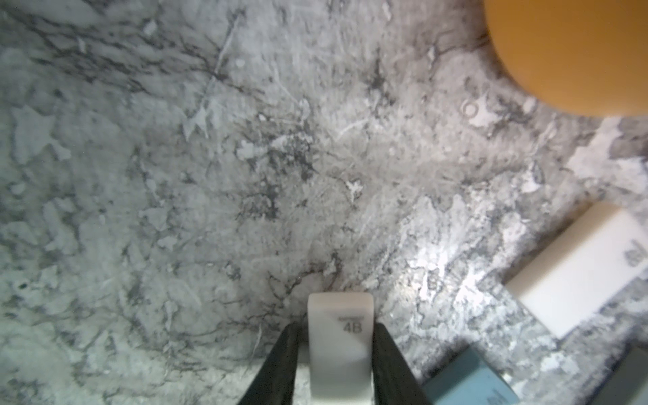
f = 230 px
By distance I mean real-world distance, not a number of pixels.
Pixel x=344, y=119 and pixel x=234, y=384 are 11 centimetres apart.
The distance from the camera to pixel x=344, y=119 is 8 centimetres.
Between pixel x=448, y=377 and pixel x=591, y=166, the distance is 9 centimetres.
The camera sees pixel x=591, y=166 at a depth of 8 centimetres.
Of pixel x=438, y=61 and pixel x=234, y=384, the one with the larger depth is pixel x=234, y=384.
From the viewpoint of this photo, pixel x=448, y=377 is 9 centimetres away.
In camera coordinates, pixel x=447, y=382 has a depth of 9 centimetres.
